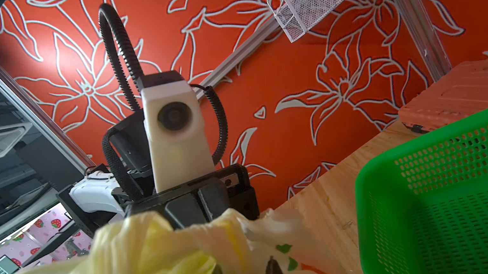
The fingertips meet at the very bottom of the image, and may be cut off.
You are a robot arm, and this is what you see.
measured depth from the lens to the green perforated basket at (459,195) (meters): 0.348
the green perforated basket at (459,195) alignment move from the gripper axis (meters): 0.342 to the right, 0.129 down
